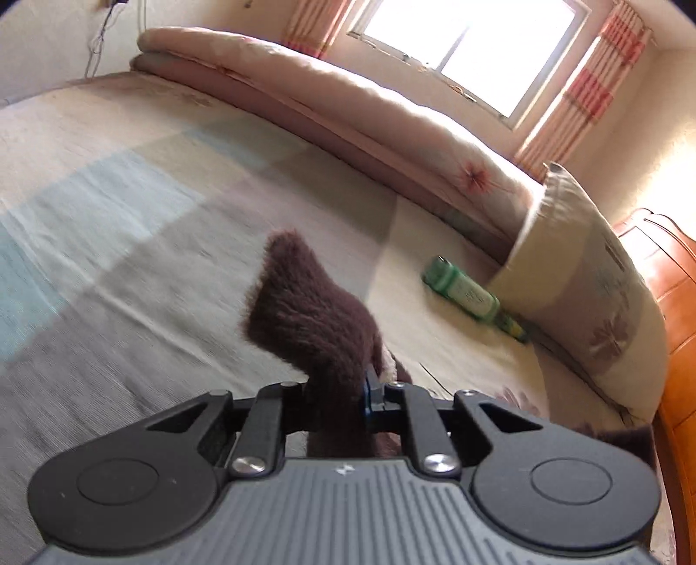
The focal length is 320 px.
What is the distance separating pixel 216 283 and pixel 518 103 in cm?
238.9

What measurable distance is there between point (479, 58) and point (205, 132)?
212.1cm

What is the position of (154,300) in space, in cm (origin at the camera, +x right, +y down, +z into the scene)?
(-16.5, 1.0, 24.2)

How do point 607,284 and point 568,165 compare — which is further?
point 568,165

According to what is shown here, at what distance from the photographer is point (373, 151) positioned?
0.686 m

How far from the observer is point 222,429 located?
0.079 meters

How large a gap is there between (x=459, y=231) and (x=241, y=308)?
594 millimetres

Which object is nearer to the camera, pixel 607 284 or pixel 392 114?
pixel 607 284

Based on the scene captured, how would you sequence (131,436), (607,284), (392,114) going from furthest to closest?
(392,114) → (607,284) → (131,436)

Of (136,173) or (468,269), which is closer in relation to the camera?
(136,173)

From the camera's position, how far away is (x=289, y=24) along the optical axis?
1599 millimetres

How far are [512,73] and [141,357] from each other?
8.273 feet

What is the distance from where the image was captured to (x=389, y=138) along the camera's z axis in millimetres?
659

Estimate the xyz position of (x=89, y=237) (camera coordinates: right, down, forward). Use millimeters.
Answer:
(-256, -51, 243)

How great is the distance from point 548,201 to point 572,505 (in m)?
0.655

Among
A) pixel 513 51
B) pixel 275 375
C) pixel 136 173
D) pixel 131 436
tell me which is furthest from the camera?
pixel 513 51

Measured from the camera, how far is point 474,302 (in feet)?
1.552

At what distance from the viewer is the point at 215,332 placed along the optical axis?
25.3cm

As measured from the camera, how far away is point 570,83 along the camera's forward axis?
146.9 cm

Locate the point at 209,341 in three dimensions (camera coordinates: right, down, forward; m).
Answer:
(-0.112, 0.043, 0.244)

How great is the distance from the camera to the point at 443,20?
159.1 centimetres

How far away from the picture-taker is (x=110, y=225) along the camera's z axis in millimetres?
267

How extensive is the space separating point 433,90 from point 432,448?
2369mm
